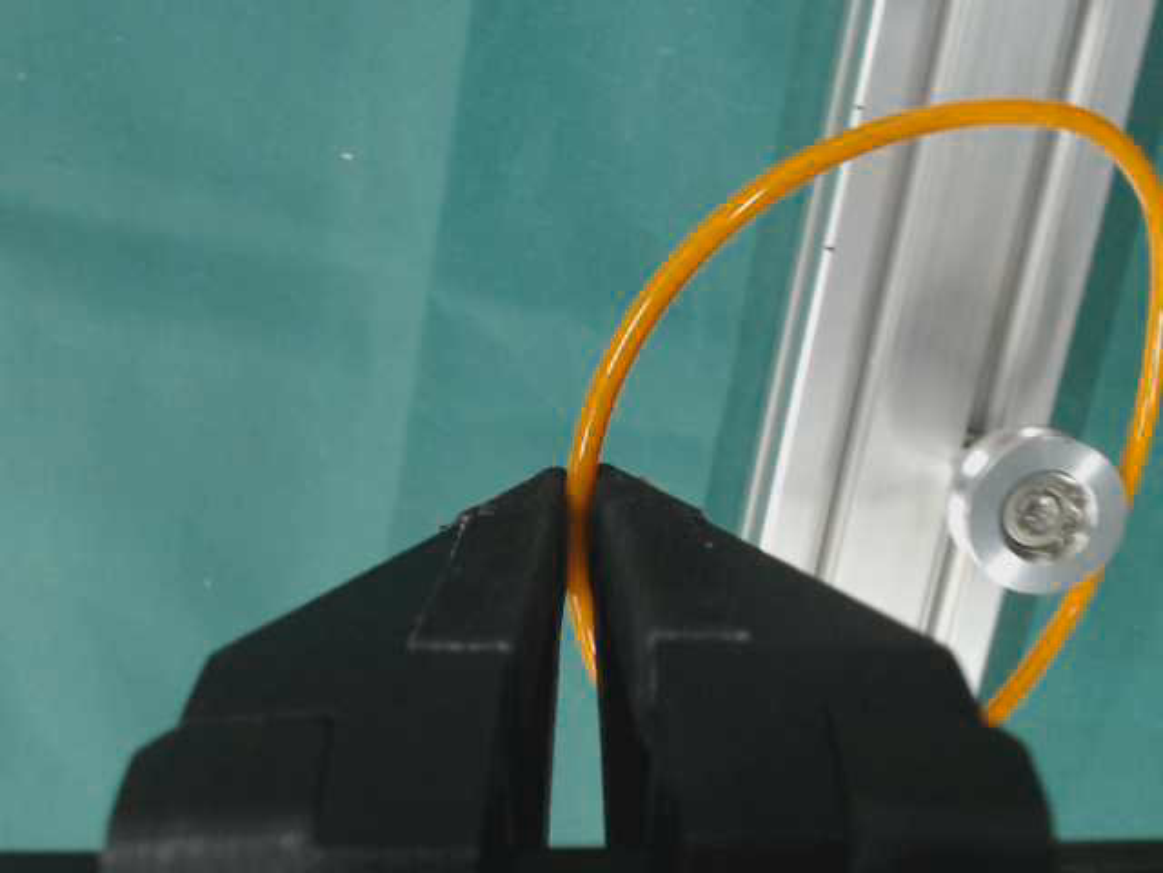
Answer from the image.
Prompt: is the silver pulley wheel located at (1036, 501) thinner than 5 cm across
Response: yes

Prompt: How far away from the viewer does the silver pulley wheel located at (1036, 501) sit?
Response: 9.2 in

